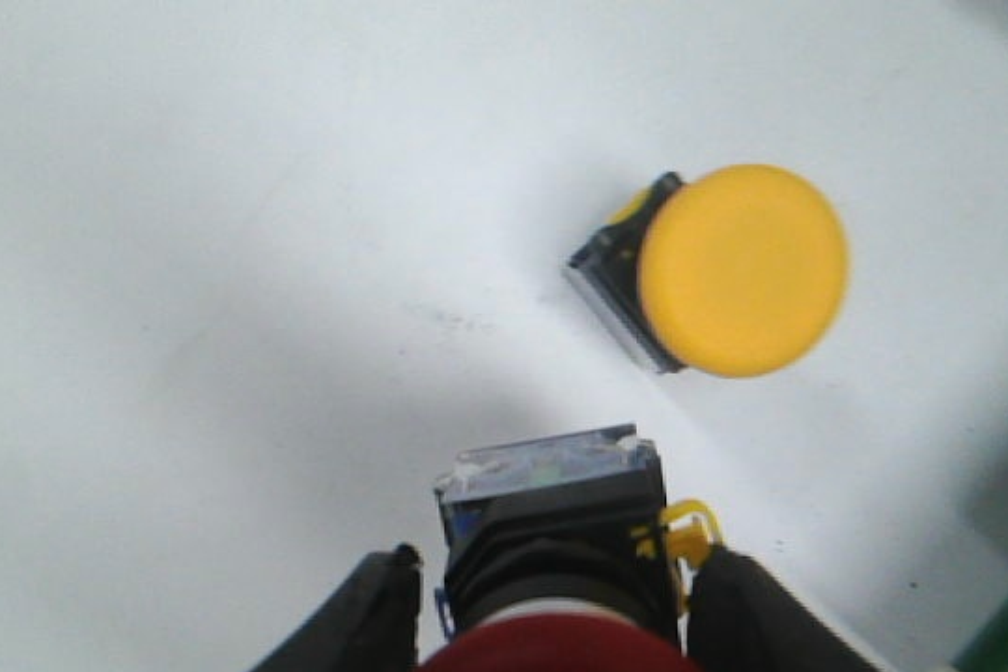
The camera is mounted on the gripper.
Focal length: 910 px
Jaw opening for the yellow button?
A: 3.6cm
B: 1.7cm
A: 3.6cm
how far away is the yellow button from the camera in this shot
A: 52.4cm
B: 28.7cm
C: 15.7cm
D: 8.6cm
C: 15.7cm
